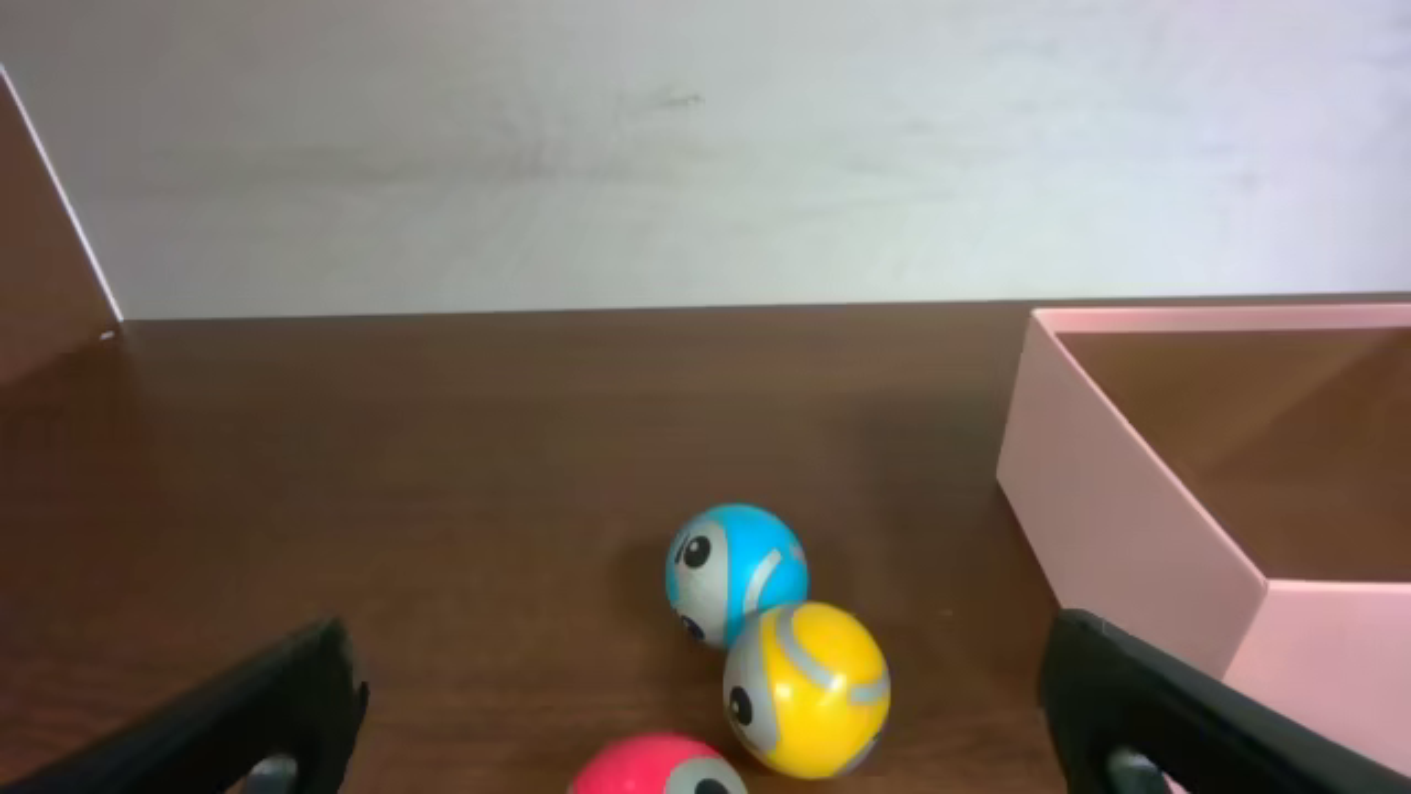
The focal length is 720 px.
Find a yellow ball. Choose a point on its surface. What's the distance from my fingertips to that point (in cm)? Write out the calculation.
Where the fingertips would meet: pixel (701, 652), depth ≈ 9.5 cm
Yellow ball: pixel (805, 664), depth ≈ 23.3 cm
Forward = object depth - fingertip depth = 23.3 - 9.5 = 13.8 cm
Right of the fingertips ≈ 3.3 cm
Down from the fingertips ≈ 5.3 cm
Total distance = √(forward² + right² + down²) = √(13.8² + 3.3² + 5.3²) = 15.1 cm
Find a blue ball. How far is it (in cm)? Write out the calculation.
Position in the image: (737, 570)
Opposite edges: (673, 605), (790, 534)
Size in the image = √((790 - 673)² + (605 - 534)²) = 137 px
Real size ≈ 5.5 cm
Depth = focal length · real size / size in the image = 720 · 5.5 / 137 = 28.9 cm
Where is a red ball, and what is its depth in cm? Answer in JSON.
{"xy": [653, 762], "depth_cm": 20.3}
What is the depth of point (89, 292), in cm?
61.2
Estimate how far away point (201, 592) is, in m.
0.345
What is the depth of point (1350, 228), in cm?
59.0
